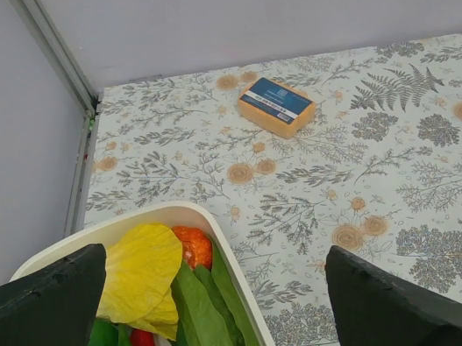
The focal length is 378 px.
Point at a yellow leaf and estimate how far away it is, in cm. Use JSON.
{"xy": [142, 269], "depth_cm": 41.3}
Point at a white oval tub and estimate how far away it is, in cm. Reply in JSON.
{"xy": [196, 210], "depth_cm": 46.1}
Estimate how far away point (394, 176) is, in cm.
53.2
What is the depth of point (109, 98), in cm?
71.0
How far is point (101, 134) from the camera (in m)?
0.66
